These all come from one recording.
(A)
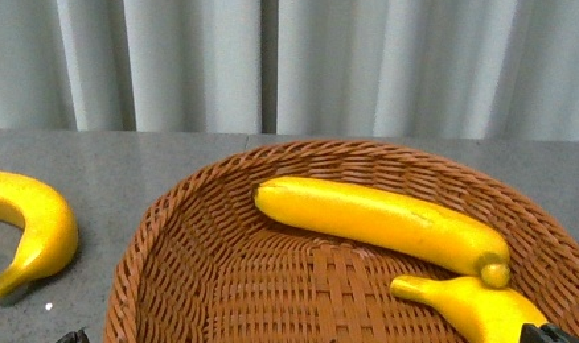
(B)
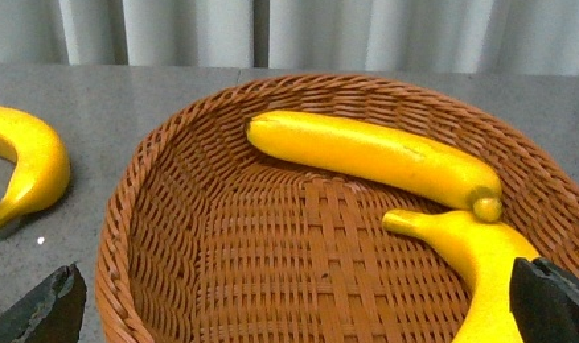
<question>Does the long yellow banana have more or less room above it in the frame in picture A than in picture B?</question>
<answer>More</answer>
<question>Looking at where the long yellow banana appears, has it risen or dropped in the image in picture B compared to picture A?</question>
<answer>Risen</answer>
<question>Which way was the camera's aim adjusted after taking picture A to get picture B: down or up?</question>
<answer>Down</answer>
